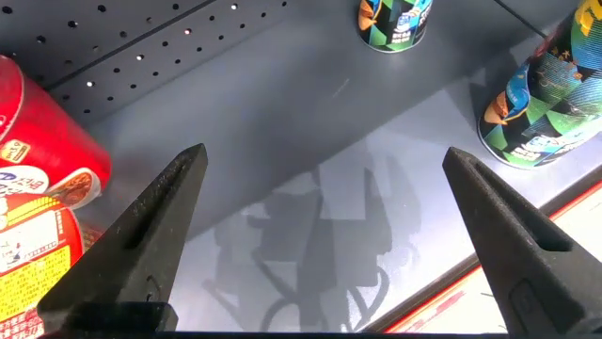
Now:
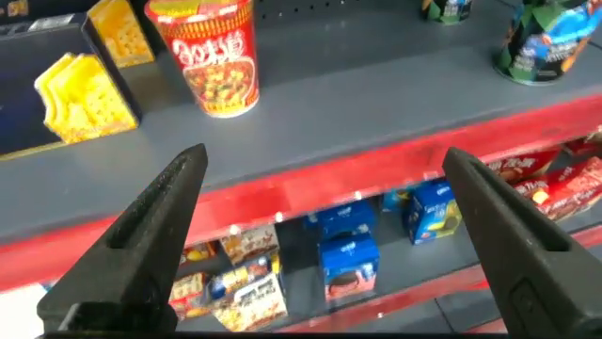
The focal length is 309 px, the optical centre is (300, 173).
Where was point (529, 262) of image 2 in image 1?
on the gripper
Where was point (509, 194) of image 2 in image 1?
on the gripper
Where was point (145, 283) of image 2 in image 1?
on the gripper
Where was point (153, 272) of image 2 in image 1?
on the gripper
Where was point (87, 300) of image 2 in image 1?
on the gripper
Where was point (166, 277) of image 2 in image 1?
on the gripper
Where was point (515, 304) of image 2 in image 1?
on the gripper
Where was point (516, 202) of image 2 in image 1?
on the gripper
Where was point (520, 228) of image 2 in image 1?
on the gripper
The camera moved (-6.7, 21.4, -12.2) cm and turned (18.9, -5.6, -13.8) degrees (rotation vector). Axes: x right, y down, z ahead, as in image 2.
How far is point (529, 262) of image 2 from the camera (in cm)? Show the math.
Match in image 1: it moves with the camera, so can't triangulate
Depth: about 7.9 cm
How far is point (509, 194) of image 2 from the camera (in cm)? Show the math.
Match in image 1: it moves with the camera, so can't triangulate
Depth: about 9.7 cm
